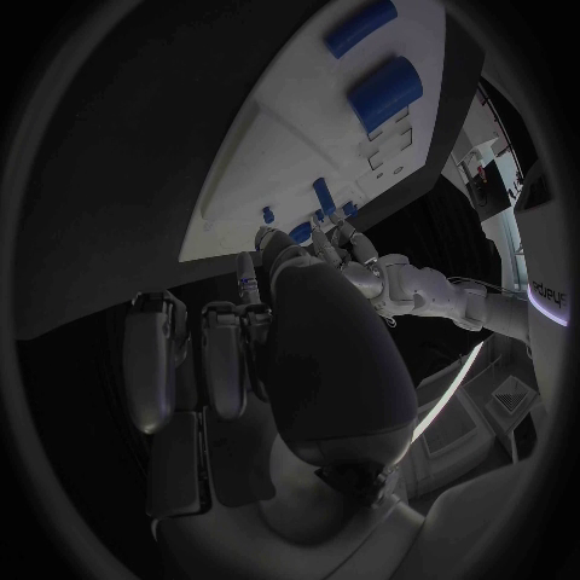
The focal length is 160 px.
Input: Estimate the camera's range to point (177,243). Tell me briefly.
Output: Roughly 188 millimeters from the viewpoint.
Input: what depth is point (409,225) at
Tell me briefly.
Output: Roughly 1054 millimeters from the viewpoint.
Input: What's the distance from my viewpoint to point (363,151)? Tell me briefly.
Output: Somewhere near 161 millimeters.
